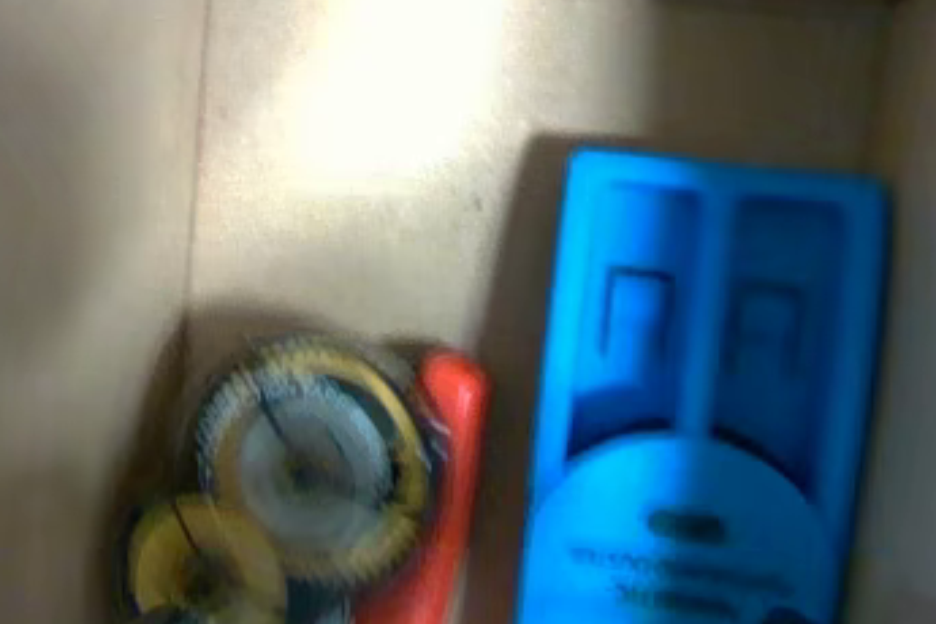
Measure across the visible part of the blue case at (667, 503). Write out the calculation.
Actual size ~ 5.2 cm
Edge pixels: (530, 486), (850, 526)
Size in the image = sqrt((850 - 530)**2 + (526 - 486)**2) = 322 px
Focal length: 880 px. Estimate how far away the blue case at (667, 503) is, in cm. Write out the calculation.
Distance from the camera = focal length * actual size / size in the image = 880 * 5.2 / 322 = 14.2 cm
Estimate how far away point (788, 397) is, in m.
0.143
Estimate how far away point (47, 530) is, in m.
0.147
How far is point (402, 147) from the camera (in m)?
0.172
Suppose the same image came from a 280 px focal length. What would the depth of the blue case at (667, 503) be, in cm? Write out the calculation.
Distance from the camera = focal length * actual size / size in the image = 280 * 5.2 / 322 = 4.5 cm
